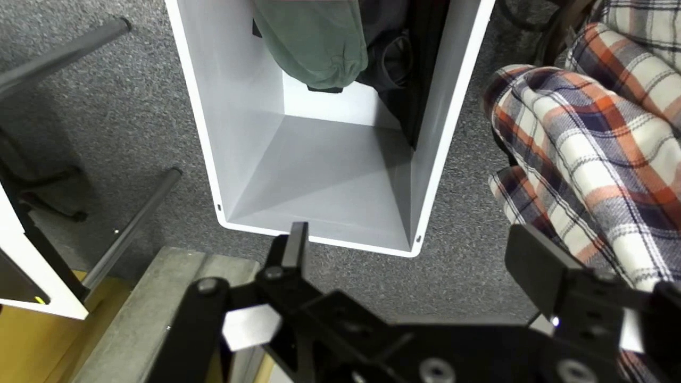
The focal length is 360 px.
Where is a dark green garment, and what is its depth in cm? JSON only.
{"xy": [310, 30], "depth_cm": 62.4}
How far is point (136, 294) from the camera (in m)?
1.888
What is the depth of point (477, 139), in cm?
133.0
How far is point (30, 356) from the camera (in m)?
2.085
